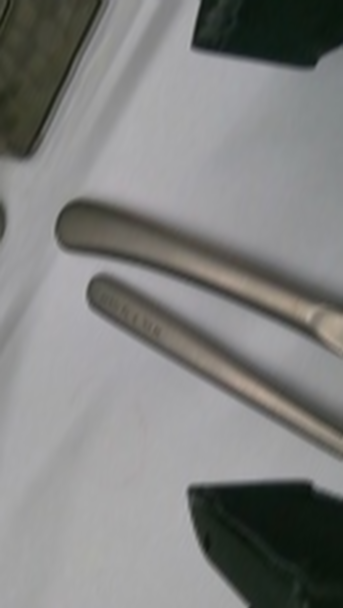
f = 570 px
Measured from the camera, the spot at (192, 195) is 16.8 centimetres away.
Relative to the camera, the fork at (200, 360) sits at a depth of 16.6 centimetres.
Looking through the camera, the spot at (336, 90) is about 13.8 centimetres away.
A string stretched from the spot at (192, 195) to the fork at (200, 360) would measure 4.8 centimetres.
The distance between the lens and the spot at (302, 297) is 14.5 centimetres.
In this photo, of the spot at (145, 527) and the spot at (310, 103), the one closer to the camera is the spot at (310, 103).
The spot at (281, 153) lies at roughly 14.8 centimetres from the camera.
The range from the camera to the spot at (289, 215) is 14.8 centimetres.
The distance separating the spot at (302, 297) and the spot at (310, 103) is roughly 4.8 centimetres.
